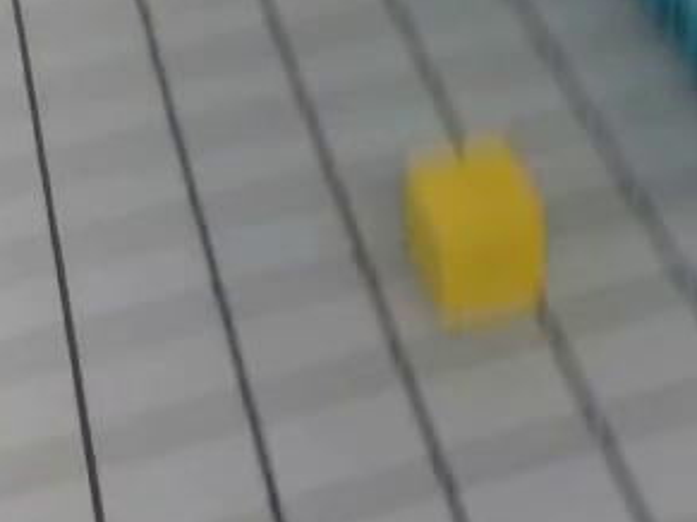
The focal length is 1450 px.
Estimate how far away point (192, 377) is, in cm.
47.0
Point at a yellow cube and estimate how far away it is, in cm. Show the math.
Position in the image: (473, 202)
Opposite edges: (456, 149), (498, 316)
Span in the image = √((498 − 456)² + (316 − 149)²) = 172 px
Real span ≈ 5.8 cm
Depth = focal length × real span ÷ span in the image = 1450 × 5.8 ÷ 172 = 48.9 cm
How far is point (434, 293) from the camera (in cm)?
48.9
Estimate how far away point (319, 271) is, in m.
0.51
